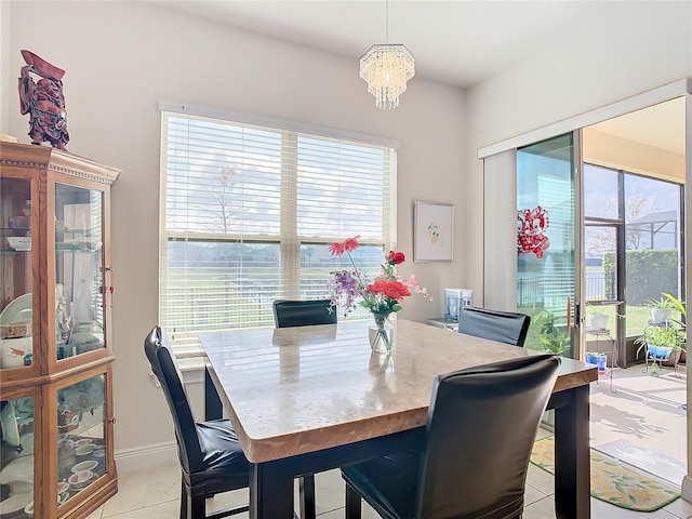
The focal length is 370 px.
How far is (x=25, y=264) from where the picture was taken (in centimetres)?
179

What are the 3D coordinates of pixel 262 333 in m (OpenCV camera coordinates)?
(-0.47, 0.41, 2.04)

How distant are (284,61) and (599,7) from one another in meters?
2.27

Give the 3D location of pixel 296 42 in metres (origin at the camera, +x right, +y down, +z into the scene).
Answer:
(-0.39, -1.73, 2.93)

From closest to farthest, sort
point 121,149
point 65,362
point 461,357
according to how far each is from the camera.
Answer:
point 461,357
point 65,362
point 121,149

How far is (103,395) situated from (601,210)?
5269 millimetres

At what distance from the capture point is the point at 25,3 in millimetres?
2191

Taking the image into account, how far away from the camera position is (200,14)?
259cm

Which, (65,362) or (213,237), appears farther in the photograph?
(213,237)

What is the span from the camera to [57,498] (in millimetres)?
1800

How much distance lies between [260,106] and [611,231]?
174 inches

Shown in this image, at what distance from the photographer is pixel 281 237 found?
2.92 meters

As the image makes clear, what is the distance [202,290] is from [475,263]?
8.34 ft

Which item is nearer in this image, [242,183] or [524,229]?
[242,183]

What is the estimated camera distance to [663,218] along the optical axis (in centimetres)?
443

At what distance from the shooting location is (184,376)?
2.55m

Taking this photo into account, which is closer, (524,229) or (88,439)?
(88,439)

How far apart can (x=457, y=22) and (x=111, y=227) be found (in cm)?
281

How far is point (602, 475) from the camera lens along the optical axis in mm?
2330

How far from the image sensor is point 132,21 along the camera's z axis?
96.4 inches

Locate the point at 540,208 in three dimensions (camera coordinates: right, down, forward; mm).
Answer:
(1673, -443, 3166)

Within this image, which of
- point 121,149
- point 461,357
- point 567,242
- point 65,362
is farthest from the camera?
point 567,242

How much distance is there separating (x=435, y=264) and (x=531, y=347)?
111cm
